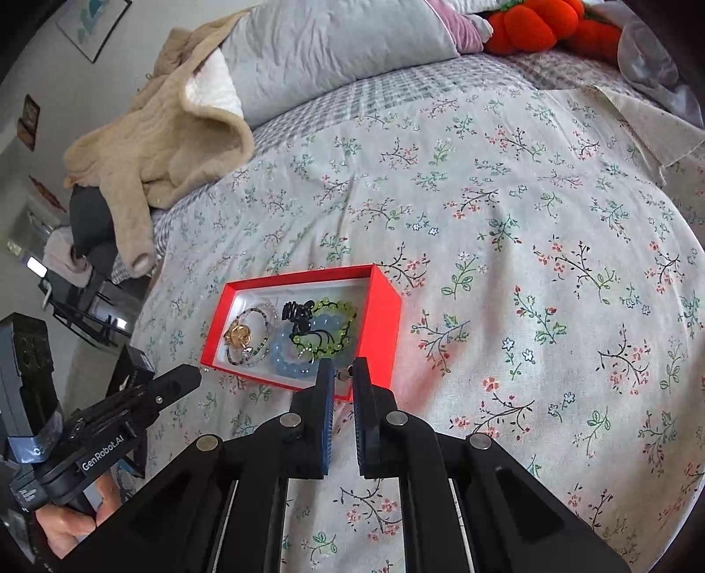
1. Work out which of the point at [500, 381] and the point at [330, 177] is closer to the camera.
point at [500, 381]
2. How do the point at [414, 131] and the point at [501, 282] compare, which is closer to the camera?
point at [501, 282]
3. Tell me: the point at [118, 244] or the point at [367, 120], which is nearer the camera?
point at [367, 120]
